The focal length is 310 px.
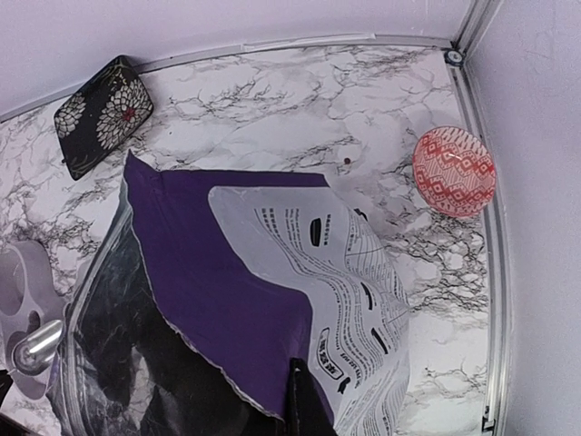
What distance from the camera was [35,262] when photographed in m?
0.440

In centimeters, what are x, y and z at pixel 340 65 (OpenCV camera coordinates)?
(9.1, -23.7, 45.2)

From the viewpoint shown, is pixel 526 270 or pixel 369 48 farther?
pixel 369 48

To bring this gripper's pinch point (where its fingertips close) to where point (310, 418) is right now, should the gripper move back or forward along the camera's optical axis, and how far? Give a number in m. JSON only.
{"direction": "back", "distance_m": 0.028}

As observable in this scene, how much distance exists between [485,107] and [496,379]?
43.9 cm

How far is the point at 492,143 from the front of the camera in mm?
434

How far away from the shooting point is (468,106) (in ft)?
1.395

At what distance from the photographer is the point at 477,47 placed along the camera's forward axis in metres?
0.424

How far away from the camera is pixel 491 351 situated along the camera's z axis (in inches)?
13.65

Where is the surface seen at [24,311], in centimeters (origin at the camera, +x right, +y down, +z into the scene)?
(-43.2, 15.9, 38.3)

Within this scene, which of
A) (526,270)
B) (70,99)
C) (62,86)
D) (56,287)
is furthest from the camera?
(62,86)

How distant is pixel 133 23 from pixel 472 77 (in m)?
0.591

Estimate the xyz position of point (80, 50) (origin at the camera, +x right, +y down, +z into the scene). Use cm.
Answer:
(-38.6, -31.4, 45.2)

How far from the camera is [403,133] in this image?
416mm

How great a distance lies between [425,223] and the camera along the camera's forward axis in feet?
1.267

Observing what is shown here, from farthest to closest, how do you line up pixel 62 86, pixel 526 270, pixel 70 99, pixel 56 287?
pixel 62 86 → pixel 70 99 → pixel 56 287 → pixel 526 270

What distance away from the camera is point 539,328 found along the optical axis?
1.024 feet

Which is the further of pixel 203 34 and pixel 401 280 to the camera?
pixel 203 34

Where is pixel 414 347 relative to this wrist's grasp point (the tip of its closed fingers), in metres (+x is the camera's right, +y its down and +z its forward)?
(0.168, 0.117, 0.262)

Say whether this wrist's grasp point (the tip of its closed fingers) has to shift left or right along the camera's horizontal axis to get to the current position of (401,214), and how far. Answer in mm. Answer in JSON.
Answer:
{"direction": "right", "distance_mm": 155}

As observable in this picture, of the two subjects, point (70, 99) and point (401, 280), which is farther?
point (70, 99)

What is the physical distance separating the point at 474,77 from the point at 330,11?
0.275 meters

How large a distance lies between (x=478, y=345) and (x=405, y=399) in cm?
12.3

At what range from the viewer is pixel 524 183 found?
0.359 metres

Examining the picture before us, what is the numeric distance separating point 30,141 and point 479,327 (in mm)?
896

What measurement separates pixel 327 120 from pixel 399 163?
0.120 meters

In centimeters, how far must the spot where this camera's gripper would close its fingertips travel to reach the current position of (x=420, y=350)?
33.7
